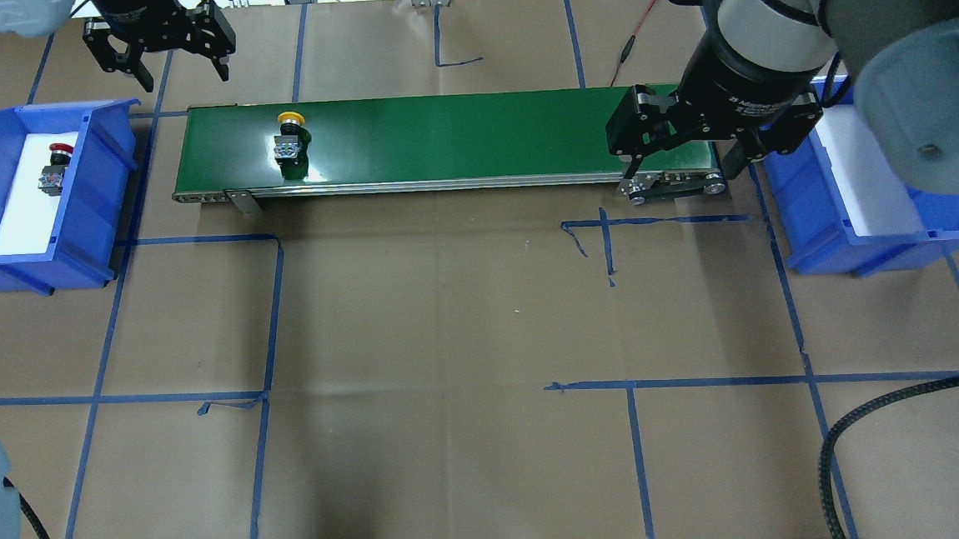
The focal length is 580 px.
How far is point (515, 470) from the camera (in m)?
0.739
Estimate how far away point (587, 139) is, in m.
0.855
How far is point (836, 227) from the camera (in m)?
0.728
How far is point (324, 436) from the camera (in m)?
0.772
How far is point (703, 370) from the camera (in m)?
0.778
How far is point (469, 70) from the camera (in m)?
1.004
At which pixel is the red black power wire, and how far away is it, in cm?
(627, 49), 100.3 cm
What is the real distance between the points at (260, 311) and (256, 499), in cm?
25.0
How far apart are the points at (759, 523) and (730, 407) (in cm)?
13.6
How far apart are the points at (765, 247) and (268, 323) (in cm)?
72.6
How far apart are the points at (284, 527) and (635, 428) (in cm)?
46.1
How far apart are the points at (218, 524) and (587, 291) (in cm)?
57.6
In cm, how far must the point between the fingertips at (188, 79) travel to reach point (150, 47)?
7.0
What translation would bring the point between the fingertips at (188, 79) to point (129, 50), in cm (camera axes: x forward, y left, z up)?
-7.3, 3.3, 1.2
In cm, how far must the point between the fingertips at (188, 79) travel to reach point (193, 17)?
10.5
